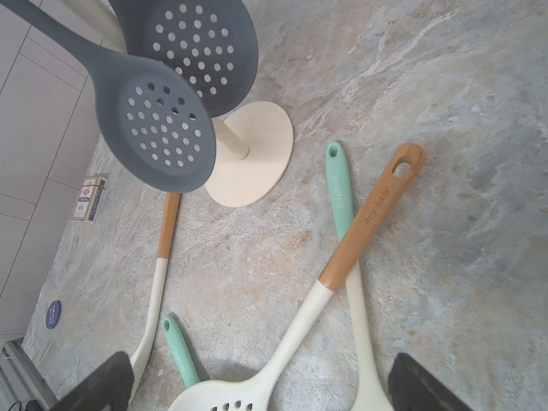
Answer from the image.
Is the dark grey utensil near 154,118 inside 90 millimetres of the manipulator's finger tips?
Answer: no
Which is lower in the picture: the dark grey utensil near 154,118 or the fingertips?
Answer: the fingertips
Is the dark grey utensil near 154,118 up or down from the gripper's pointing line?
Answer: up
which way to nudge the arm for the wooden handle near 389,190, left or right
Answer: right
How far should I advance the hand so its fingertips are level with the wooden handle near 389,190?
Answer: approx. 130 millimetres
